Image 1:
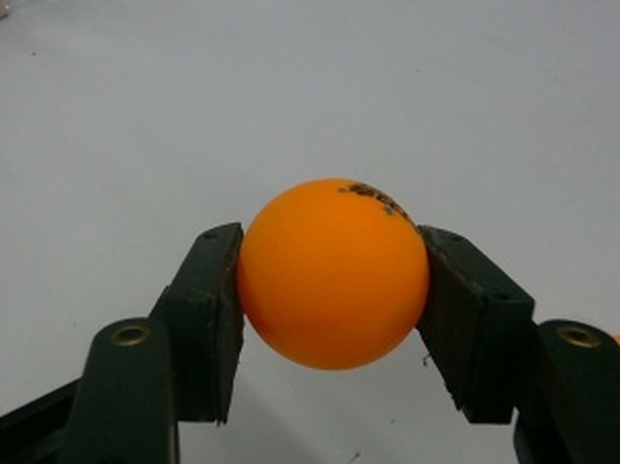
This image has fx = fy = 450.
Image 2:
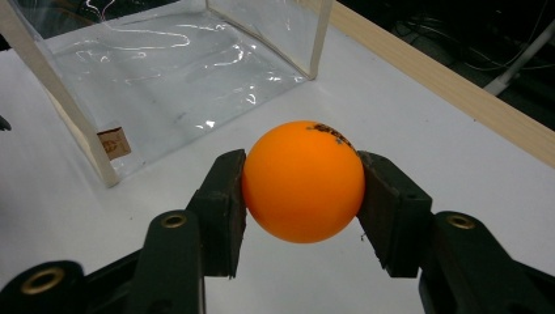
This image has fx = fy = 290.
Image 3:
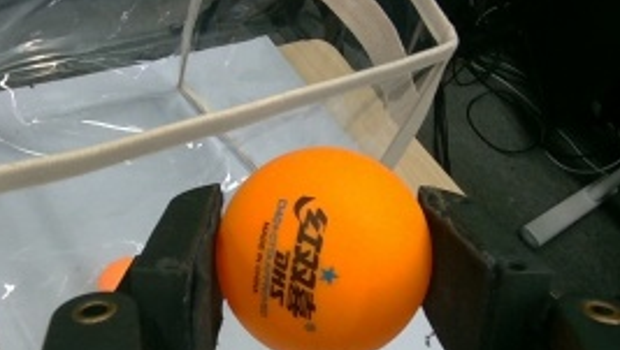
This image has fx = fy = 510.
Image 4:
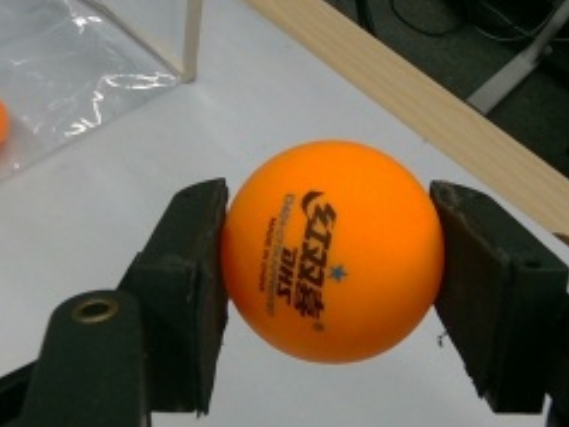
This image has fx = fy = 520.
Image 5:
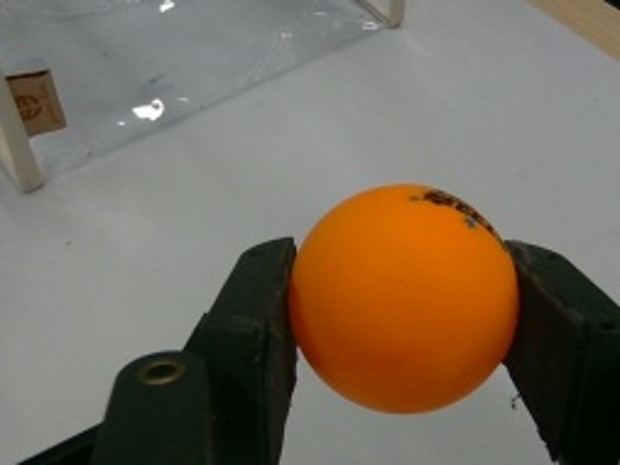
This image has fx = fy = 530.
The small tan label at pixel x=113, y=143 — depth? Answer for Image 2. 215 mm.
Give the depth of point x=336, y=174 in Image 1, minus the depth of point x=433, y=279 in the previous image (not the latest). 140 mm.
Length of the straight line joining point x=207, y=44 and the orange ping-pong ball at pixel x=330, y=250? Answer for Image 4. 394 mm.
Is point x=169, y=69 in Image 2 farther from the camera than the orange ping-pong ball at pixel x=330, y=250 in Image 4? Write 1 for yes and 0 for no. 1
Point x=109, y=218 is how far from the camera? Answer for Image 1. 190 mm.
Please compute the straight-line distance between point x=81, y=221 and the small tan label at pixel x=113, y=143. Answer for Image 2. 69 mm.
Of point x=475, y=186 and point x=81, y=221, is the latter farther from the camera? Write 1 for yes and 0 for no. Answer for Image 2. 0
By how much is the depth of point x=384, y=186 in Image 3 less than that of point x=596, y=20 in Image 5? 342 mm.
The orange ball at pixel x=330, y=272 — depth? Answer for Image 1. 67 mm.
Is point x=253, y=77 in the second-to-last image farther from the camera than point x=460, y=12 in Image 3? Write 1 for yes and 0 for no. 0
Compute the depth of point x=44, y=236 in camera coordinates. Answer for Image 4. 309 mm.
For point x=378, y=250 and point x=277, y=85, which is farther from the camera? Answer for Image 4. Point x=277, y=85.
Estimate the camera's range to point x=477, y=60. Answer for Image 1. 274 mm.
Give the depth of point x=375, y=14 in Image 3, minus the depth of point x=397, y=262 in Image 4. 251 mm.
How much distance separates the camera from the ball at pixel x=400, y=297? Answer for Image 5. 66 mm.
